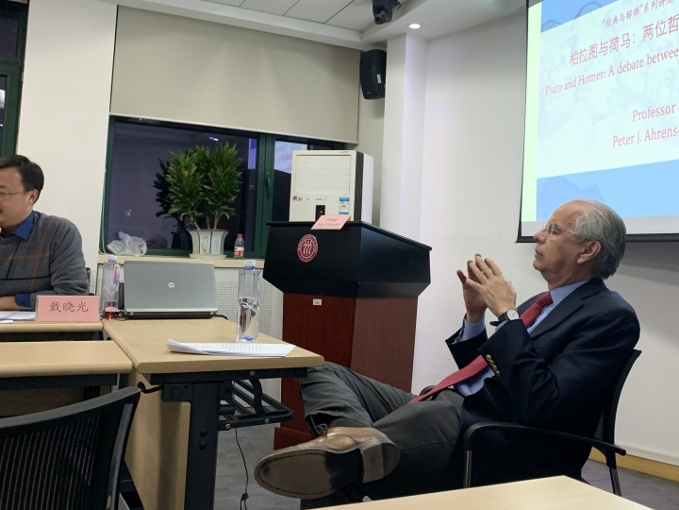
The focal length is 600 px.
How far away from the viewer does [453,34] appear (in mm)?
4170

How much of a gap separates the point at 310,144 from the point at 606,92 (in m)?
2.45

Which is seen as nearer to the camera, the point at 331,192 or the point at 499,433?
the point at 499,433

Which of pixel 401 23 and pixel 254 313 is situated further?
pixel 401 23

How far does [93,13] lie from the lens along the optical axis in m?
3.99

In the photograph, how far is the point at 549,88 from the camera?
126 inches

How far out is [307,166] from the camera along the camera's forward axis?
13.3 ft

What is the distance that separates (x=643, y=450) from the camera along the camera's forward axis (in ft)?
9.50

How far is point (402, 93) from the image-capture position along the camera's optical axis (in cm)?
421

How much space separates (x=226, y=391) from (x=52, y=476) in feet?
1.92

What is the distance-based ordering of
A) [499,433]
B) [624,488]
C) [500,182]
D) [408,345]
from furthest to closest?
[500,182] → [408,345] → [624,488] → [499,433]

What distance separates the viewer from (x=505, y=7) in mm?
3659

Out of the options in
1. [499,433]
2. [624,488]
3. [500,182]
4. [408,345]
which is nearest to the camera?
[499,433]

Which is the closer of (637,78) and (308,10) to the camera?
(637,78)

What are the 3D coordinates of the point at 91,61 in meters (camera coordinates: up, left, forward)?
(1.23, 1.57, 3.98)

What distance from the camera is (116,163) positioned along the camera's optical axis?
4.29 meters

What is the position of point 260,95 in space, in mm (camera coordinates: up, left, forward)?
(1149, 564, 4411)

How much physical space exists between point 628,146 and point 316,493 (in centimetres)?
224

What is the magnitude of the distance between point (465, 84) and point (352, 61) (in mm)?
1031

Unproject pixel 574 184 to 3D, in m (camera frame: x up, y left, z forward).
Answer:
(0.36, -1.19, 2.97)

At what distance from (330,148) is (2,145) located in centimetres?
223

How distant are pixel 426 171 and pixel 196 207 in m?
1.61

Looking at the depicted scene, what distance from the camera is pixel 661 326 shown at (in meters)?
2.85
